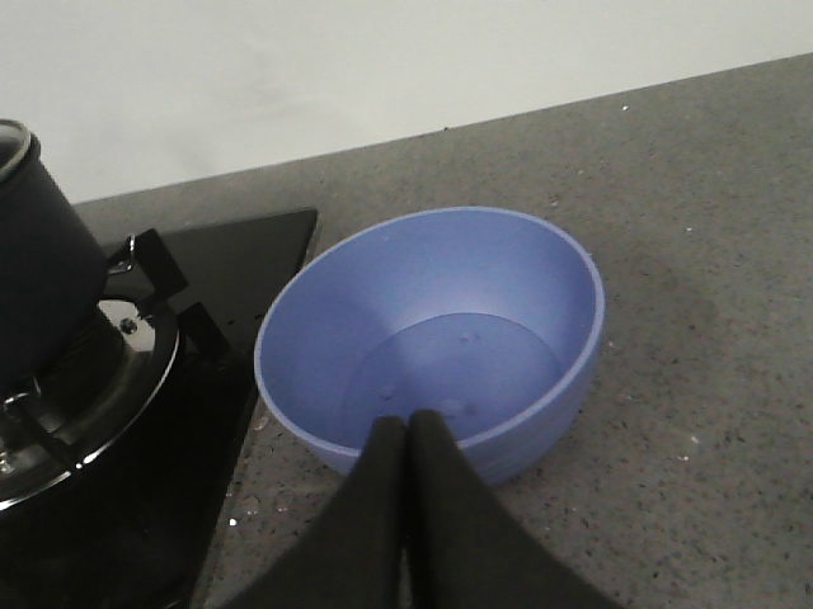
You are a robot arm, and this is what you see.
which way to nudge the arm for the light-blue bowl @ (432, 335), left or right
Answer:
Right.
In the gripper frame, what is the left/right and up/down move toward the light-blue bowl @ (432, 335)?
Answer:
Right by 1.4 cm; down by 6.8 cm.
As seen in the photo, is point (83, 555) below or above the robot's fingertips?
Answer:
Below.
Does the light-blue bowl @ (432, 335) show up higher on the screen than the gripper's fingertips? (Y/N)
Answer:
Y.
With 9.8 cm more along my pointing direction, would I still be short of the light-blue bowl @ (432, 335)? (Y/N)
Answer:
Y.
